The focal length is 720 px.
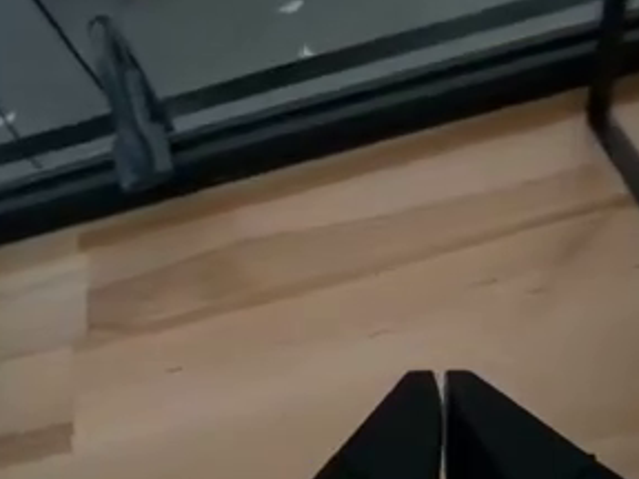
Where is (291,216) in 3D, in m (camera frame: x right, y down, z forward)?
(-0.011, -0.010, 0.317)

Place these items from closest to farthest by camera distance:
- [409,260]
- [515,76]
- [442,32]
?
[409,260] → [515,76] → [442,32]

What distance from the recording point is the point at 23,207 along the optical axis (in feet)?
1.097

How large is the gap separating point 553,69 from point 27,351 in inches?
10.01

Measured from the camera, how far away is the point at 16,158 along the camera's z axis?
184.6cm

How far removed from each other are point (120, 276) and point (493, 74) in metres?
0.184

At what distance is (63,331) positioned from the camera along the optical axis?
307mm

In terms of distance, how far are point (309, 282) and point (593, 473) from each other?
8.93 inches

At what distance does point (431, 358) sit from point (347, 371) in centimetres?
3.2

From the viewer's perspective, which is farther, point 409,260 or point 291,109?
point 291,109

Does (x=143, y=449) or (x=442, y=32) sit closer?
(x=143, y=449)

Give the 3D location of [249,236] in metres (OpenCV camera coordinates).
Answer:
(-0.029, -0.001, 0.315)

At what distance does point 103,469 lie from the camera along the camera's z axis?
0.265m

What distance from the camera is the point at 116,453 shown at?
26.7 cm

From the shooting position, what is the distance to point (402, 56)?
1.623 metres

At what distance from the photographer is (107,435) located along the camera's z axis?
27.2 centimetres

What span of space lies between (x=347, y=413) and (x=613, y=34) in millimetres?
177

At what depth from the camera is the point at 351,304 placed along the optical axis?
28.2cm

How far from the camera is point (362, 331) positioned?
274 mm

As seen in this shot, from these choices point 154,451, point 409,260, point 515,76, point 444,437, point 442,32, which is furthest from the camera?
point 442,32

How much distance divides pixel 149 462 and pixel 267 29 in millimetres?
1663

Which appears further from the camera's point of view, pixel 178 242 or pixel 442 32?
pixel 442 32

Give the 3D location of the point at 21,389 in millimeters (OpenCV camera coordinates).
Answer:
(-119, 60, 294)
